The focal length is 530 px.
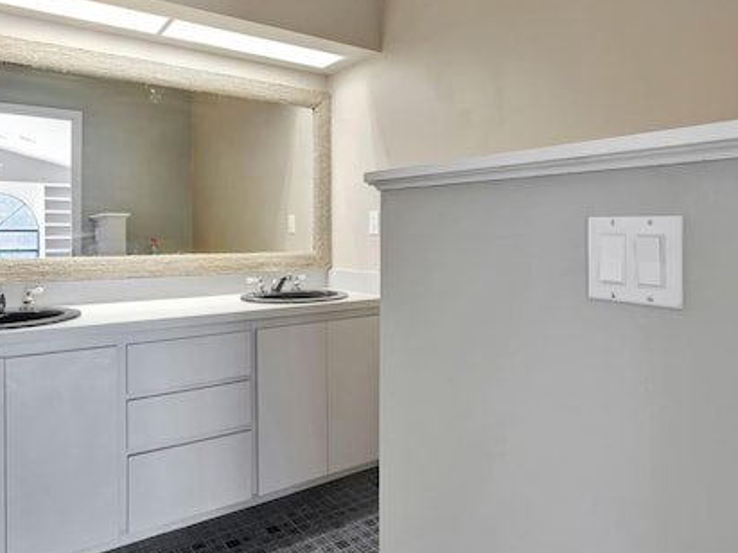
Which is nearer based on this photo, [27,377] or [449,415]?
[449,415]

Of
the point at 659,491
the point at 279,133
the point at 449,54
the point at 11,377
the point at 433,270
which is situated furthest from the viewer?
the point at 279,133

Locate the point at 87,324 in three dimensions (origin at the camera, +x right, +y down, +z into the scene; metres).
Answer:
(-0.93, 0.16, 1.69)

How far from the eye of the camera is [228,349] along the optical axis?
1.99 m

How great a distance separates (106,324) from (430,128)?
1.54 metres

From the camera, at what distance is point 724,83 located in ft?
4.80

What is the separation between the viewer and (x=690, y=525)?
758 mm

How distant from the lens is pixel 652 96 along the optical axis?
162cm

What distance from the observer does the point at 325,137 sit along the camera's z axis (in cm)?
278

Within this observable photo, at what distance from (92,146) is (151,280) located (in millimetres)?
623

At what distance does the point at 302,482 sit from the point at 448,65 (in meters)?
1.84

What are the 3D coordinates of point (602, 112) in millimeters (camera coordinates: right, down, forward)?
(740, -530, 1739)

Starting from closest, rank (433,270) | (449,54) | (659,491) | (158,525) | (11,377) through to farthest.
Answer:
(659,491) < (433,270) < (11,377) < (158,525) < (449,54)

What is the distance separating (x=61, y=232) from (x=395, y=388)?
1608mm

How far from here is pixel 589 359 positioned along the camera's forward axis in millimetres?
849

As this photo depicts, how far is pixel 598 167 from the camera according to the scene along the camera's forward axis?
2.62 feet

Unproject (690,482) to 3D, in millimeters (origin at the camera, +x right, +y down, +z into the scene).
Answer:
(416, 266, 753)

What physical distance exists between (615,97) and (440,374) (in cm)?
116

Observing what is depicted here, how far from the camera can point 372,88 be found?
2598 millimetres

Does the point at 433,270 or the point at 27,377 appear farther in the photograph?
the point at 27,377

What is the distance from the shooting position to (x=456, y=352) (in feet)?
3.46

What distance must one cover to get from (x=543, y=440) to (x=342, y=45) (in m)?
2.04

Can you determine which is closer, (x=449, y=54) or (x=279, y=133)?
(x=449, y=54)
